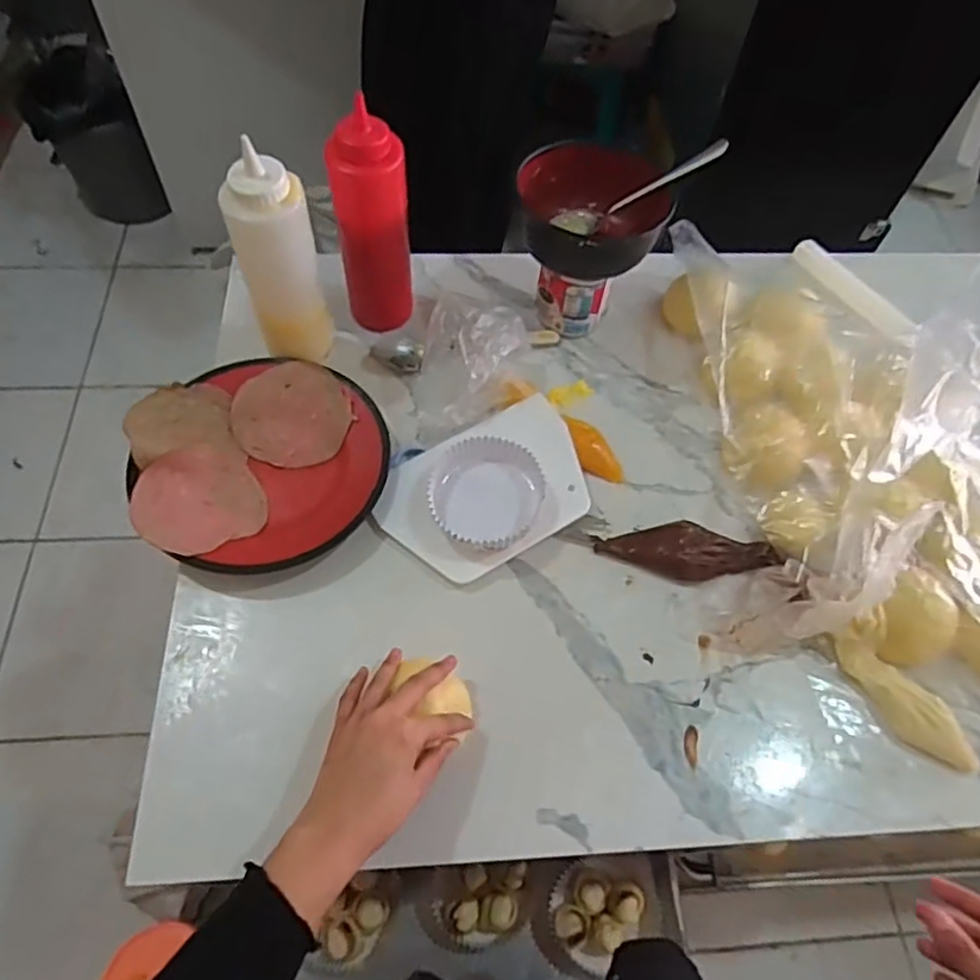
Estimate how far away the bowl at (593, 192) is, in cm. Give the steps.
Opposite edges: (518, 204), (675, 204)
True size ≈ 14.7 cm
Size in pixels = 675 − 518 = 157 px
Focal length ≈ 690 px
Depth = focal length × true size ÷ size in pixels = 690 × 14.7 ÷ 157 = 64.6 cm
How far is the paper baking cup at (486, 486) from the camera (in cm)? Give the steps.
Opposite edges: (426, 491), (545, 491)
True size ≈ 10.3 cm
Size in pixels = 545 − 426 = 119 px
Depth = focal length × true size ÷ size in pixels = 690 × 10.3 ÷ 119 = 59.7 cm
